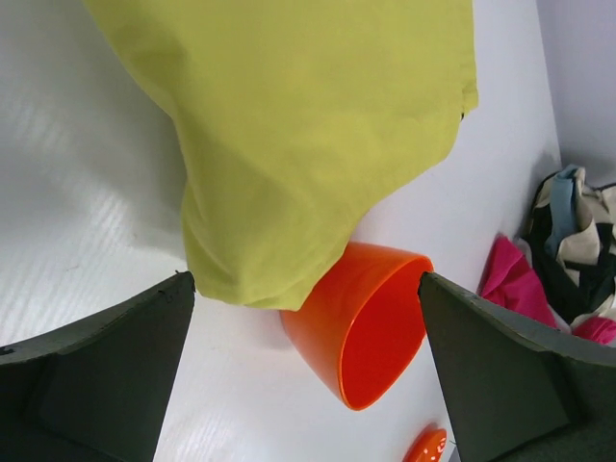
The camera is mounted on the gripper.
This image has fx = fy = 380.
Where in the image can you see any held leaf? The camera can't see the held leaf from here.
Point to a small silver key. This photo doesn't show any small silver key.
